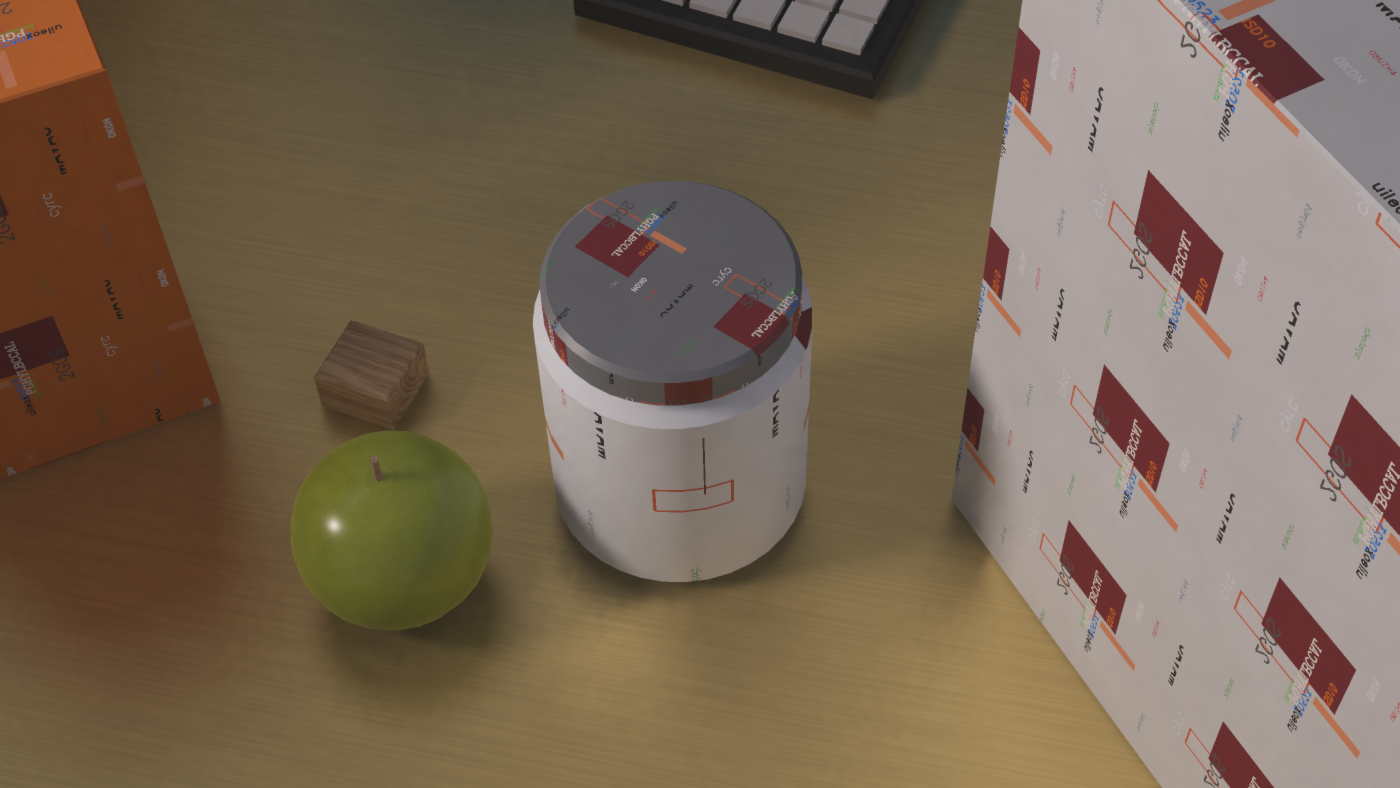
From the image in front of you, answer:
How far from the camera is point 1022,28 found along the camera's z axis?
1.722ft

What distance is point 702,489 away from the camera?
63.5 cm

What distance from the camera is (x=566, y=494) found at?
671mm

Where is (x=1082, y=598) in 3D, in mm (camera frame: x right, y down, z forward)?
(118, 63, 633)

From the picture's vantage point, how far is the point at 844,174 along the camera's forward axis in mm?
792

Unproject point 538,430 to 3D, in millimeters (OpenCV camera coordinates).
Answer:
(-57, 13, 722)

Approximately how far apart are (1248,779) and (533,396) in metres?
0.28

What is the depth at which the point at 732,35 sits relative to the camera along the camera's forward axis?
81.9cm

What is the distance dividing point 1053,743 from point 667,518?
140mm

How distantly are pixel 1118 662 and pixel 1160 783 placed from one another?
42mm

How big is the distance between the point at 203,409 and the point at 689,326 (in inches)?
8.46

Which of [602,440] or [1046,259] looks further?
[602,440]

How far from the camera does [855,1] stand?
0.82 meters

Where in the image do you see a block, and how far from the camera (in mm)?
(372, 374), 715 mm

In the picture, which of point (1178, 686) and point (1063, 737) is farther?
point (1063, 737)

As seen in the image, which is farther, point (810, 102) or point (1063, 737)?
point (810, 102)

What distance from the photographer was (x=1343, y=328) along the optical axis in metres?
0.45

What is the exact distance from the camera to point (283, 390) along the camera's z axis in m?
0.73
